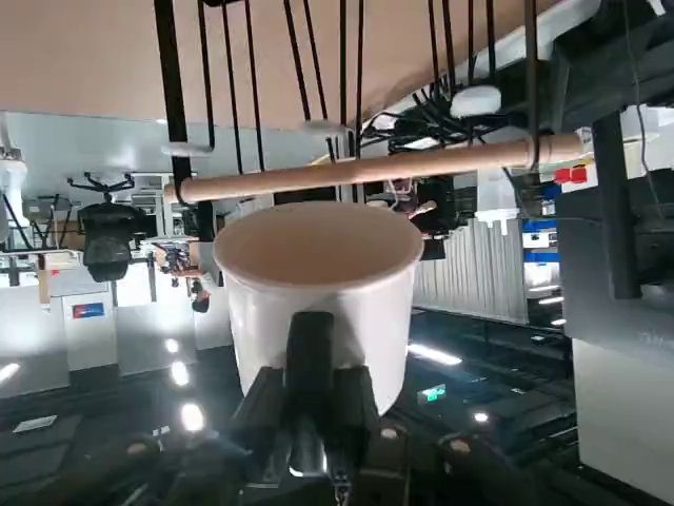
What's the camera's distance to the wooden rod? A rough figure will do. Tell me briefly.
Estimated at 21 centimeters.
